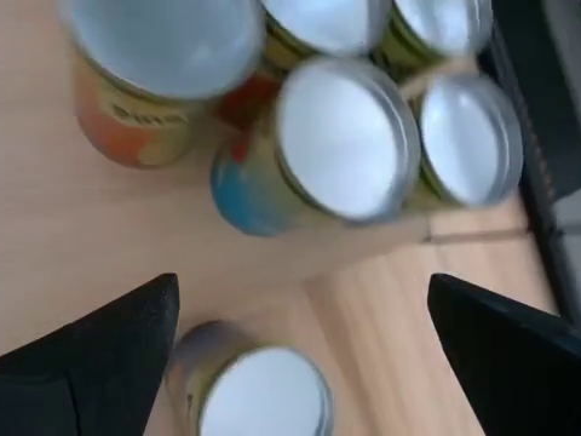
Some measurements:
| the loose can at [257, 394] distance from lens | 18.8 cm |
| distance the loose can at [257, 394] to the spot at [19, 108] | 19.1 cm |
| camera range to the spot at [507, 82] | 43.5 cm |
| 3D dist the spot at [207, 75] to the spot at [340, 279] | 22.0 cm |
